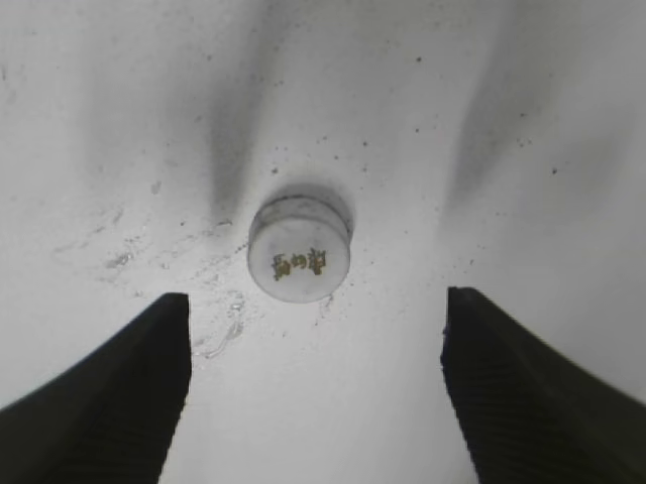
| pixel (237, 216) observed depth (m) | 0.141 |
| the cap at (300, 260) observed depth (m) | 0.134 |
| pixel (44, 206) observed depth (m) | 0.138 |
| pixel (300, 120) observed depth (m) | 0.128 |
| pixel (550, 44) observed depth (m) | 0.120 |
